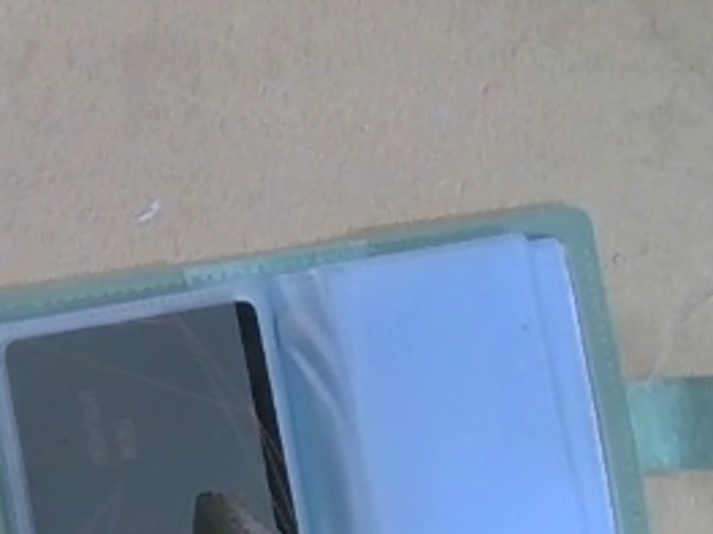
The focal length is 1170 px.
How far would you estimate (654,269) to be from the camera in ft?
0.995

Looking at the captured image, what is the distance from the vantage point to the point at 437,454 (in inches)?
10.14

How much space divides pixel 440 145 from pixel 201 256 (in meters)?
0.064

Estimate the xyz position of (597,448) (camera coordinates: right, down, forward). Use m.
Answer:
(0.052, 0.041, 0.280)

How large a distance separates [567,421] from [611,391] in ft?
0.056

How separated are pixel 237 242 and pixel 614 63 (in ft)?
0.359

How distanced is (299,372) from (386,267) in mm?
29

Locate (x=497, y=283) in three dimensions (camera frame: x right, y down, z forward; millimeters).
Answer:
(29, 4, 268)

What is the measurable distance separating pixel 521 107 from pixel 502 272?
1.77 inches

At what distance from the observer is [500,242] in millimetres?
270

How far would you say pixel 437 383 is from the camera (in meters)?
0.258

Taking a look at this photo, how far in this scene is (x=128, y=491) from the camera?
0.223 metres

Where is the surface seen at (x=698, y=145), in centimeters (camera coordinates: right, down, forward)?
(8.0, -2.9, 31.5)

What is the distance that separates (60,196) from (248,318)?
46 mm

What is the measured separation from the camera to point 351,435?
9.75 inches

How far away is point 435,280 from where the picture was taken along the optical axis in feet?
0.851

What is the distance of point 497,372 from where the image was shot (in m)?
0.267

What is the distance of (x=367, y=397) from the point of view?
250 mm
